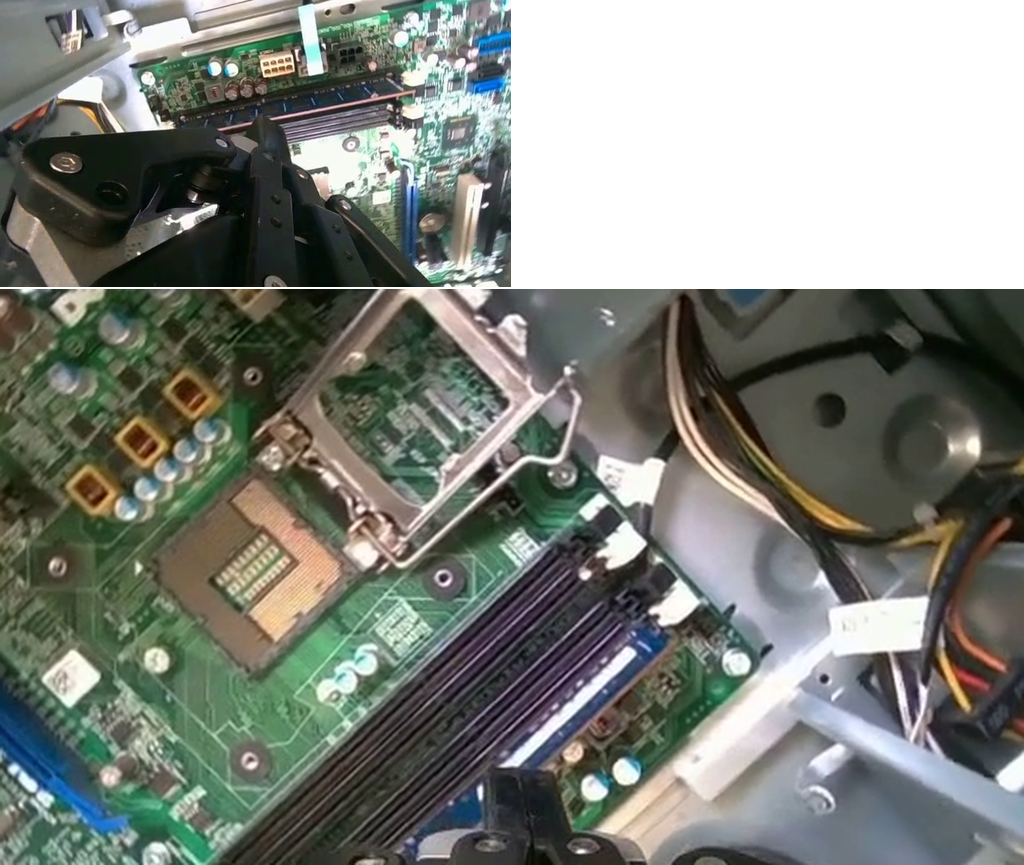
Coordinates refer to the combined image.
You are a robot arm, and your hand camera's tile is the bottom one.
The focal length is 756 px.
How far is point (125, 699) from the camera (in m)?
0.210
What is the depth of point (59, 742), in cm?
20.7
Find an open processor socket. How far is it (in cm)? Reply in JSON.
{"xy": [256, 570], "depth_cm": 20.7}
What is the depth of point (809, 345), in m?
0.215
